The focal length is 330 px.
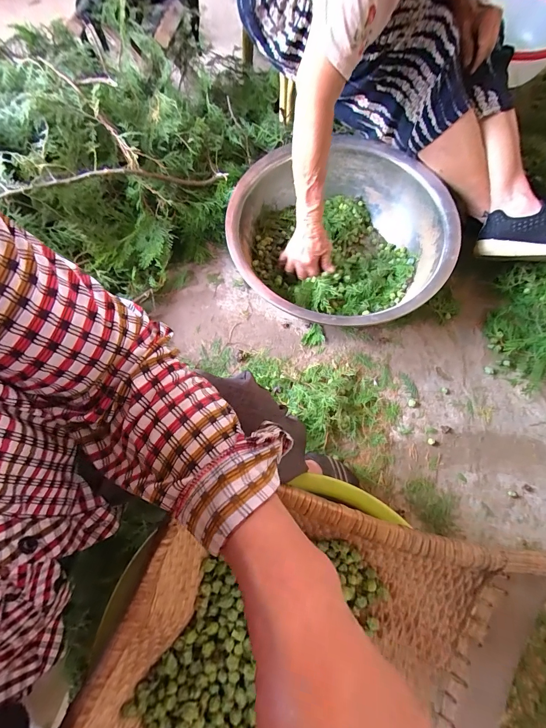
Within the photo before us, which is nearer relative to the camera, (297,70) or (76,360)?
(76,360)

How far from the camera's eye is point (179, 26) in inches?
29.17

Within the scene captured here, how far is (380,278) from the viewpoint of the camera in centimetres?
72.9

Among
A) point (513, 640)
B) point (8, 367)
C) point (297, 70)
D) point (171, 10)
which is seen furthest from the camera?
point (171, 10)

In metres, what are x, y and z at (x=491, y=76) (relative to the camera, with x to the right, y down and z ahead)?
(0.443, -0.583, 0.668)

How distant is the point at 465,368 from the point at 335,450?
1.109 feet

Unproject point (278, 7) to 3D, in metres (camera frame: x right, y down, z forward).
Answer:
(0.010, -0.608, 0.561)

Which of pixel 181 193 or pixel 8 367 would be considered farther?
pixel 181 193

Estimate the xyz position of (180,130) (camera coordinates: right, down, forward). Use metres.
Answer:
(-0.192, -0.486, 0.687)

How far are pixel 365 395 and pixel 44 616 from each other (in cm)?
58.2

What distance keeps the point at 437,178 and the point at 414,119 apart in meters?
0.127

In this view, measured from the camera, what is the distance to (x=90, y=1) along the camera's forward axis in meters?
0.671

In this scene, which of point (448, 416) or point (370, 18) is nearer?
point (370, 18)

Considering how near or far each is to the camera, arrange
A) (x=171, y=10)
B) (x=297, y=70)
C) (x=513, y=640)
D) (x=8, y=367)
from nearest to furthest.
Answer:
1. (x=8, y=367)
2. (x=513, y=640)
3. (x=297, y=70)
4. (x=171, y=10)

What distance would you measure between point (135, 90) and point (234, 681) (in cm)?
111.5

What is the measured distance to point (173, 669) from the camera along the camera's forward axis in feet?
1.311

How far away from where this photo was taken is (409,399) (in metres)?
0.686

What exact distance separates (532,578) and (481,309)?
0.572m

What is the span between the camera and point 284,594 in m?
0.148

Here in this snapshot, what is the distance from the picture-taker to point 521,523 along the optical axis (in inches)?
23.50

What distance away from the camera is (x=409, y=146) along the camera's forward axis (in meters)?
0.681

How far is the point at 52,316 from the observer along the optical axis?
0.617 ft

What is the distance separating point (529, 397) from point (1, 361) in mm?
844
